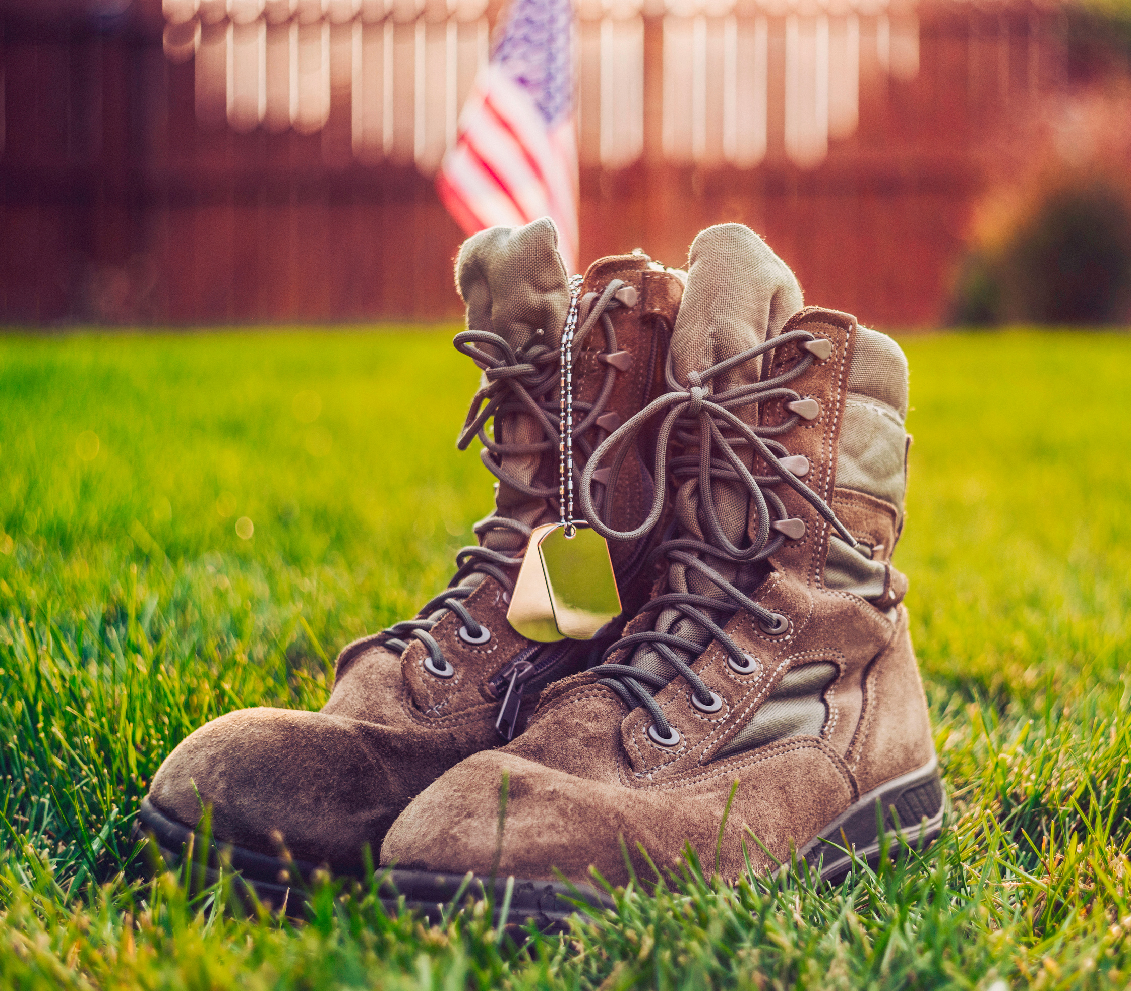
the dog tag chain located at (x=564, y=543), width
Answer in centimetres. Around 3.1 centimetres.
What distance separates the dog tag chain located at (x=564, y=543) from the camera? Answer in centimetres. Around 58.2 centimetres.
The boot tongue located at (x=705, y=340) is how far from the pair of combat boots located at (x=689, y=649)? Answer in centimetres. Around 12.6 centimetres.
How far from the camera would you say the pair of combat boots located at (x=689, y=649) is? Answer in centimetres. Around 57.8 centimetres.
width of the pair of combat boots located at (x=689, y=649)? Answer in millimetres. Around 267 millimetres.
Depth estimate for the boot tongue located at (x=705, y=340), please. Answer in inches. Around 23.2 inches.
